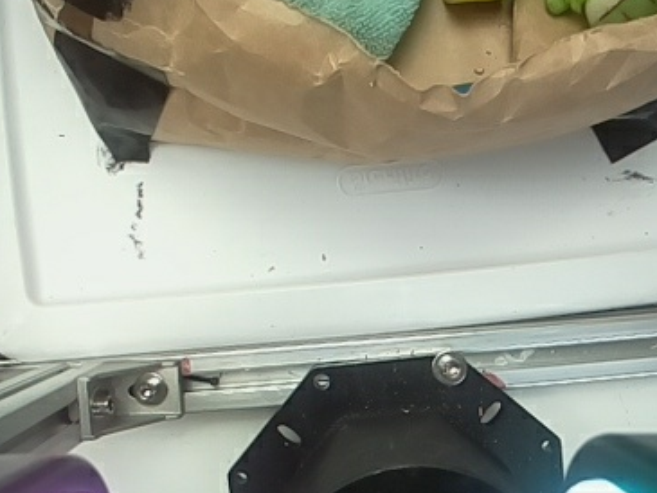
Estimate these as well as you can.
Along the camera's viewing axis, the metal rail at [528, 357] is 11.0 inches out.
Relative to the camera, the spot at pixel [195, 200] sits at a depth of 11.4 inches.
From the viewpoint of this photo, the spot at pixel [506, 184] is 11.3 inches away.
